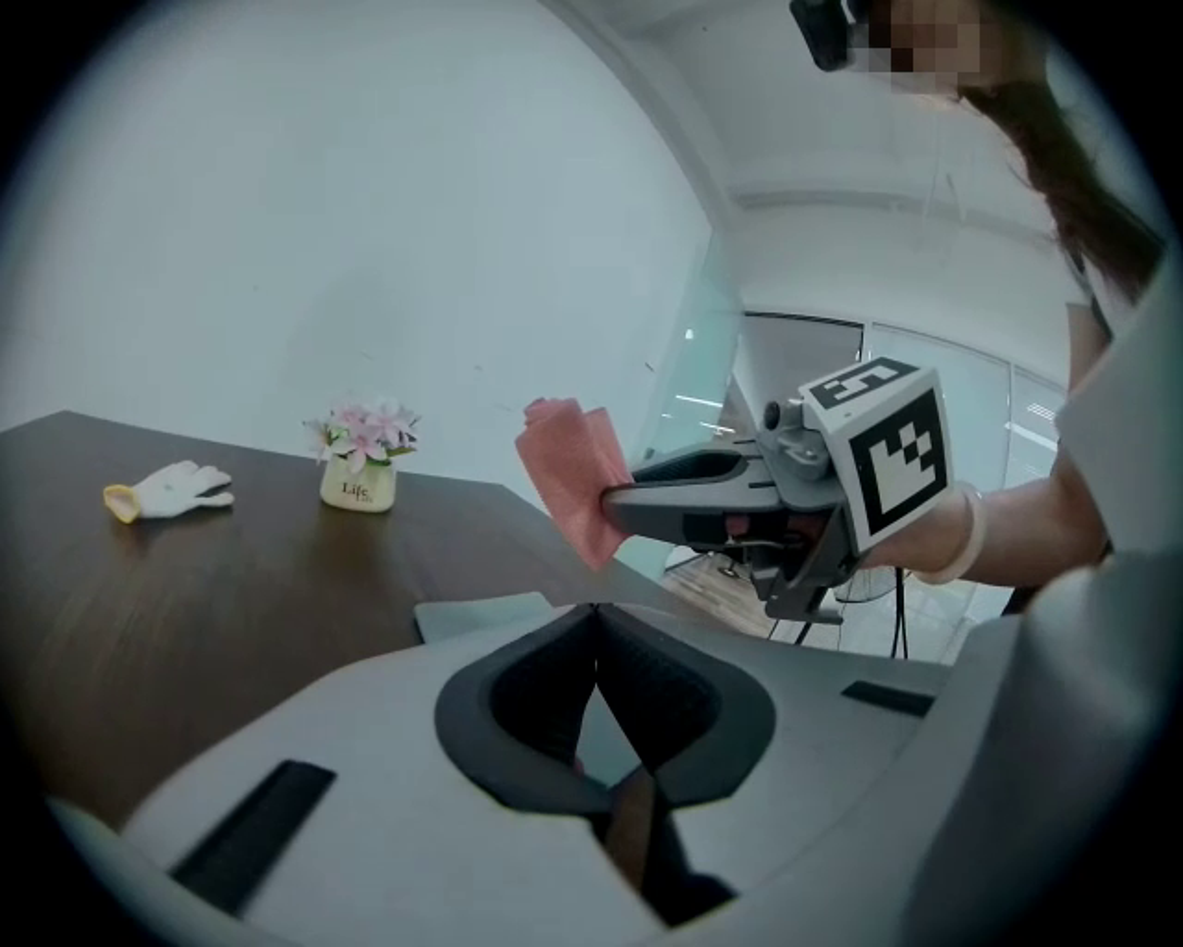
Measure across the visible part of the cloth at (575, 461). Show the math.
True size ≈ 10.2 cm
Edges: (548, 400), (614, 551)
Size in the image = √((614 - 548)² + (551 - 400)²) = 165 px
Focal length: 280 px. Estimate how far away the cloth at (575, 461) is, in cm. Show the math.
Depth = focal length × true size / size in the image = 280 × 10.2 / 165 = 17.3 cm
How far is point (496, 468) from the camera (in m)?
0.881
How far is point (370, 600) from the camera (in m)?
0.227
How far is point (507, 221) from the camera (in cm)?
65.0
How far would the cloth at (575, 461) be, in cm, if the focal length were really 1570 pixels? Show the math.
Depth = focal length × true size / size in the image = 1570 × 10.2 / 165 = 97.1 cm
